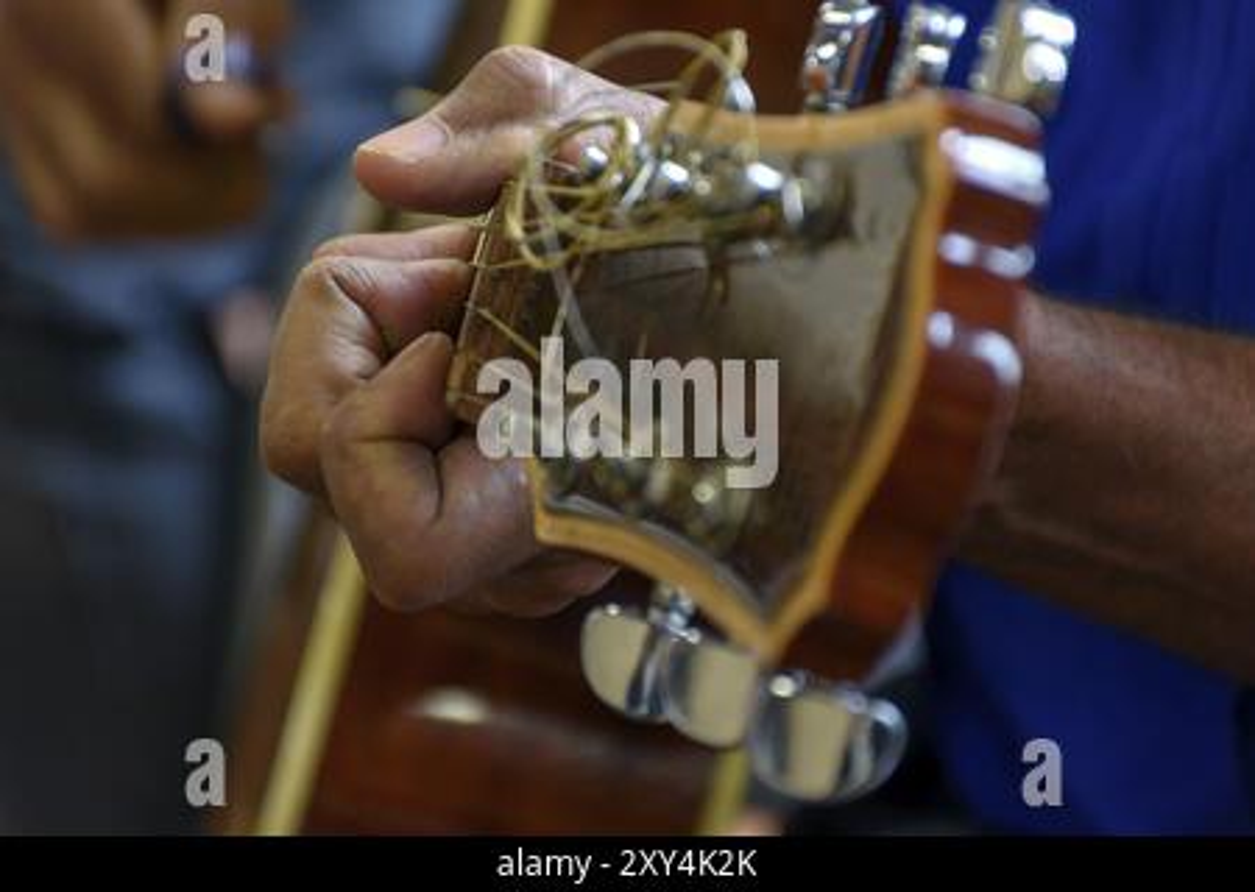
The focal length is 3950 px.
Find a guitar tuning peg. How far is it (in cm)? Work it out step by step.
Pixel: (824, 740)
Edge pixels: (754, 728), (904, 751)
Span in the image = √((904 - 754)² + (751 - 728)²) = 152 px
Actual span ≈ 2.0 cm
Distance from the camera = focal length · actual span / span in the image = 3950 · 2.0 / 152 = 52.0 cm
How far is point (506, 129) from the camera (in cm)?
61.5
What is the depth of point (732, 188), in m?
0.52
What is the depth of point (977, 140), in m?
0.50
